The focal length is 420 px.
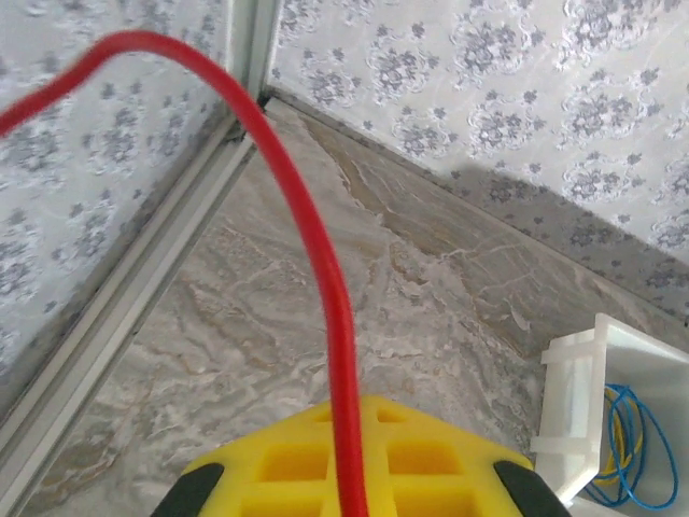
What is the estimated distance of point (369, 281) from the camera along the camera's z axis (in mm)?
426

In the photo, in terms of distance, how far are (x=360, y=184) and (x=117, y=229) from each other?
243mm

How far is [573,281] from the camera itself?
1.663 feet

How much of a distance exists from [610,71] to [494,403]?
0.312 meters

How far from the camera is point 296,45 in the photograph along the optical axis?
1.393 feet

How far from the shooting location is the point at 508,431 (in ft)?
1.351

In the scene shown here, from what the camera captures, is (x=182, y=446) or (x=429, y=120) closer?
(x=182, y=446)

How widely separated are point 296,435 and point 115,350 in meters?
0.323

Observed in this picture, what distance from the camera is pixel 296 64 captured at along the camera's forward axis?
443mm

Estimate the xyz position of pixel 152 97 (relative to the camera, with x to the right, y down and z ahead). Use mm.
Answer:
(-151, -123, 319)

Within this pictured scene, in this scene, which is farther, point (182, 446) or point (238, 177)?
point (238, 177)

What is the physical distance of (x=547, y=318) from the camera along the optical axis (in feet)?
1.558

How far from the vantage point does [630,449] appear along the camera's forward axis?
1.375ft

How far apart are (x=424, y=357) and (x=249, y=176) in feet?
0.825

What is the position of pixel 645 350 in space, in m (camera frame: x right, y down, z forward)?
(0.293, 0.090, 0.413)

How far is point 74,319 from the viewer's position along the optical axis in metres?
0.362

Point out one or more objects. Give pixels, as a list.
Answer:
- red wire (321, 270)

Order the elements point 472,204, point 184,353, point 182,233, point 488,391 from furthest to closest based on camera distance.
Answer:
point 472,204, point 488,391, point 182,233, point 184,353
